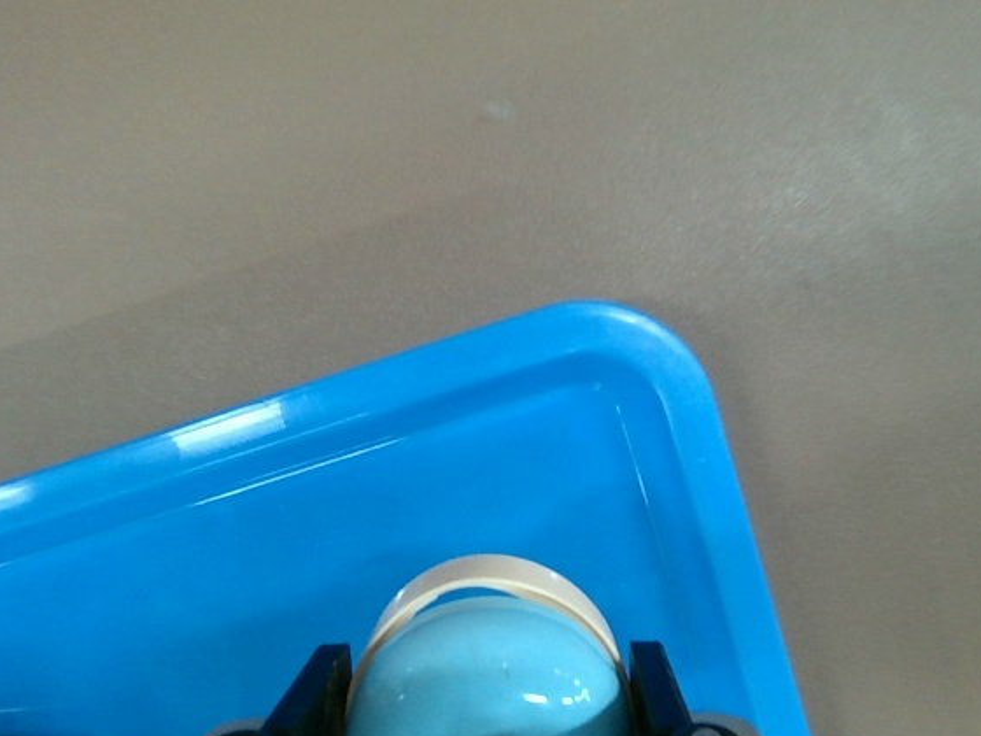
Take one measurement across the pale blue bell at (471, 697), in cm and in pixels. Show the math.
Actual span: about 5.6 cm
Opposite edges: (347, 697), (629, 697)
Apparent span = 629 - 347 = 282 px
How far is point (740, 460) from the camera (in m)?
0.22
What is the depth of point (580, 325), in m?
0.18
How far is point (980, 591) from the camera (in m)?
0.22
